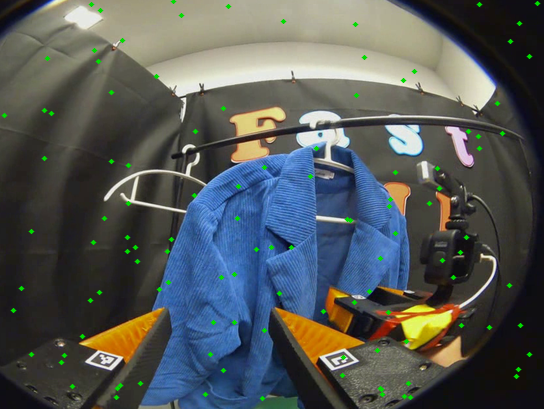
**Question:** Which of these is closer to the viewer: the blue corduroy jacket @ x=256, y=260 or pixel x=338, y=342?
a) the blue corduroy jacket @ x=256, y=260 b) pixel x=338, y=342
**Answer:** b

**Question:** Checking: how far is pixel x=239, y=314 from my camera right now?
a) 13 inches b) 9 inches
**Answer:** b

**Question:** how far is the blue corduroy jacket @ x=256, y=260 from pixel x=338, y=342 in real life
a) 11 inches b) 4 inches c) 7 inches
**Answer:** c

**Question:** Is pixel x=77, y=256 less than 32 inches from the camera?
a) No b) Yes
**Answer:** b

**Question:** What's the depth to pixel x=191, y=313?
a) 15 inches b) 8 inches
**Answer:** b

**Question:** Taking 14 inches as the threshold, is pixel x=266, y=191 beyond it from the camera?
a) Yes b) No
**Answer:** b

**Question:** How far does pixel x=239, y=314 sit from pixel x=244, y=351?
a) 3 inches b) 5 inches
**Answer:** a

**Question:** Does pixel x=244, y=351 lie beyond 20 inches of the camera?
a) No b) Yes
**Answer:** a

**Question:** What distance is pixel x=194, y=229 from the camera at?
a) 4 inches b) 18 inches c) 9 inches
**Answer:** c

